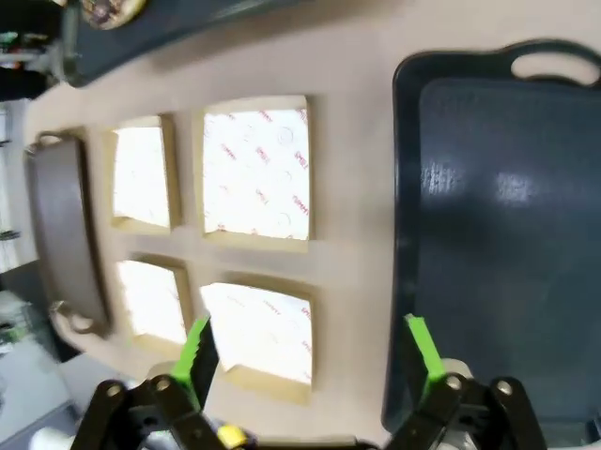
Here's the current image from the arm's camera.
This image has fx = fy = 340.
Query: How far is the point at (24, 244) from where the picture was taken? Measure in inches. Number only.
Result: 99.6
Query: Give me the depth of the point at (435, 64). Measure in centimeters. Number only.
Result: 23.8
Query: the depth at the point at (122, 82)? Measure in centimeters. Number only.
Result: 41.2
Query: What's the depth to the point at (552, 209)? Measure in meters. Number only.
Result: 0.235
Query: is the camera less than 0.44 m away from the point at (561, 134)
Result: Yes.
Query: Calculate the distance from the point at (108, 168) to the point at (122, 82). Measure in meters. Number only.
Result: 0.132
